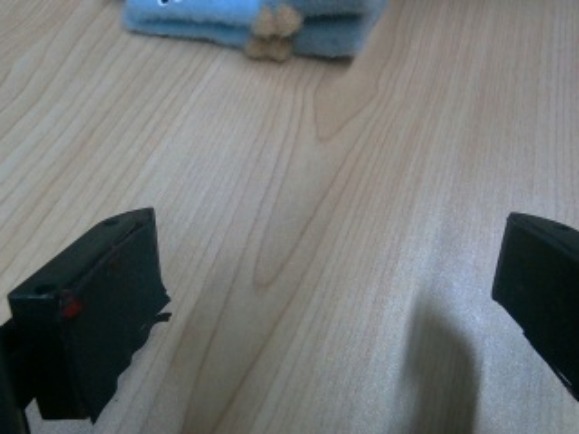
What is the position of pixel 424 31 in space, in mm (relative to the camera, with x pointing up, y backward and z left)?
(82, -173, -60)

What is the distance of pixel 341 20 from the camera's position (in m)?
0.15

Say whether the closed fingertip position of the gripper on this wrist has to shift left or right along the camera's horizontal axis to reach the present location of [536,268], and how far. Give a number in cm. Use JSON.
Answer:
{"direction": "right", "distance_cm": 4.1}

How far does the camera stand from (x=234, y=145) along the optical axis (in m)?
0.14

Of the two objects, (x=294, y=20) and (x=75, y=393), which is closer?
(x=75, y=393)

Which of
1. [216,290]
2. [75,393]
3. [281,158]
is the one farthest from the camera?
[281,158]

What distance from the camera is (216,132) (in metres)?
0.14

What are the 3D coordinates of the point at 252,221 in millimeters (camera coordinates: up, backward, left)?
(-1, -125, 12)

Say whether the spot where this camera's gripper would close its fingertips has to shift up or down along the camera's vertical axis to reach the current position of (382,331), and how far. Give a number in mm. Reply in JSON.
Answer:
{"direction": "down", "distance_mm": 24}

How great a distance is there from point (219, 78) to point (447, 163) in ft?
0.30

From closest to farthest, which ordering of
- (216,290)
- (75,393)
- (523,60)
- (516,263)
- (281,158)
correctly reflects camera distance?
(75,393), (516,263), (216,290), (281,158), (523,60)

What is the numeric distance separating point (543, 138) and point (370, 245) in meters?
0.08

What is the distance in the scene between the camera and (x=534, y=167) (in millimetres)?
136

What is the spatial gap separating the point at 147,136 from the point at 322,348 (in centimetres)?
9.5

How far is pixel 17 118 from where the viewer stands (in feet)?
0.48

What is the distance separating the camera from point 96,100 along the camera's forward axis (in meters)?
0.15

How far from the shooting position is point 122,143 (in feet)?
0.46

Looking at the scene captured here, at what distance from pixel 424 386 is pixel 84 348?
0.08 metres

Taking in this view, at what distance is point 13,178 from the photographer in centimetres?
13.2

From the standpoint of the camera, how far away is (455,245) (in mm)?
121

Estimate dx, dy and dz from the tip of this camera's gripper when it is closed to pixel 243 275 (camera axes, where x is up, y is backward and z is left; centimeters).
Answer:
(-1.0, -0.2, 2.4)

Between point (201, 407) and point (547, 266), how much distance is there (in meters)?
0.09

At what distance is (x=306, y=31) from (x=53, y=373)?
140 mm

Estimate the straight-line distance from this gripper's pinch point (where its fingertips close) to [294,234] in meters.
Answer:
0.01

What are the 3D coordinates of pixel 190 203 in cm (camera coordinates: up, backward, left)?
(0.4, -12.8, 3.2)

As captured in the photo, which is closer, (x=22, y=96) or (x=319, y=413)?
(x=319, y=413)

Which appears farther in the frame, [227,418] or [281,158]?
[281,158]
